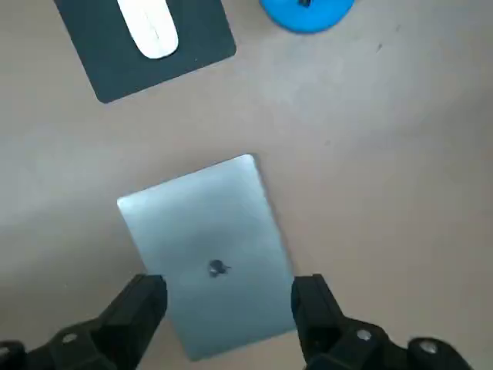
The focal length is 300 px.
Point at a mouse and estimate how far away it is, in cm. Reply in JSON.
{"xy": [148, 18], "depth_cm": 38.9}
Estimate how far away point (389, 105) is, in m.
0.440
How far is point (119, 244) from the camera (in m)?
0.475
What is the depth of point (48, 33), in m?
0.409
